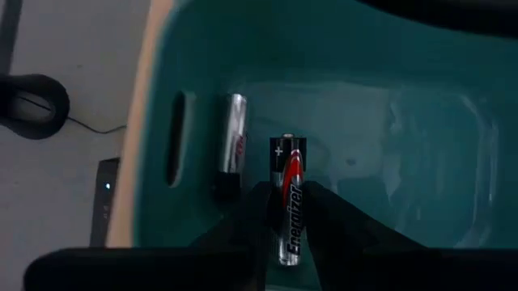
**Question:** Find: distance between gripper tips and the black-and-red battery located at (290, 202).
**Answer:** About 14 mm.

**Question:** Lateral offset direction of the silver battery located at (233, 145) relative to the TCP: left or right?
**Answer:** Left.

